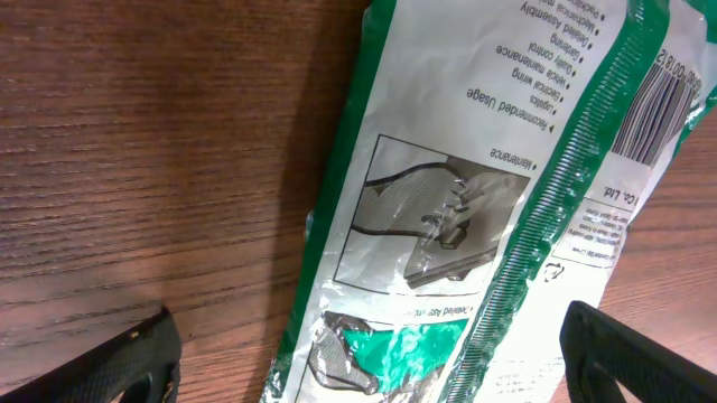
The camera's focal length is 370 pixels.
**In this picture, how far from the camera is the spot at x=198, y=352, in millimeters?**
about 105 mm

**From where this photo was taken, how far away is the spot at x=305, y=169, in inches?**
about 3.9 in

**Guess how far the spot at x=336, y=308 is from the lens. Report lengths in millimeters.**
about 97 mm

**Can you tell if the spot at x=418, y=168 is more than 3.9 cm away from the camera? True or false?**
true

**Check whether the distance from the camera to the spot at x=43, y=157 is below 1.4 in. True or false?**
false

